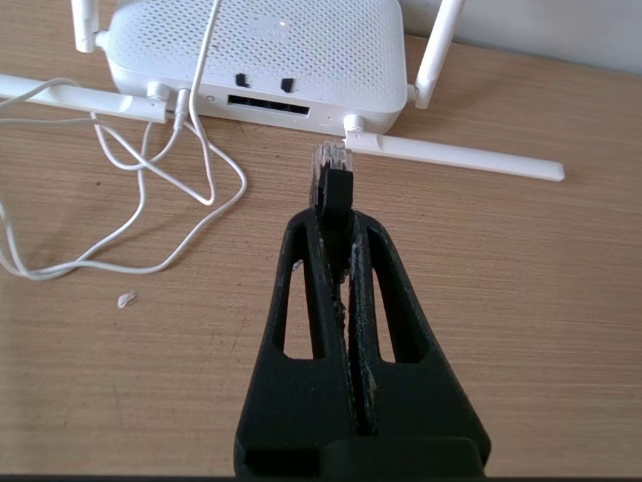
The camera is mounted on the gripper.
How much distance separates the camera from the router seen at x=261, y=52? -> approximately 305mm
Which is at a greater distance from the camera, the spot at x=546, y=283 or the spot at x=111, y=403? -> the spot at x=546, y=283
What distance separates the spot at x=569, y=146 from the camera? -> approximately 395mm
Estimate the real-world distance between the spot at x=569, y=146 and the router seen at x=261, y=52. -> approximately 271mm
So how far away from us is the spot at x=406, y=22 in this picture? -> approximately 403mm
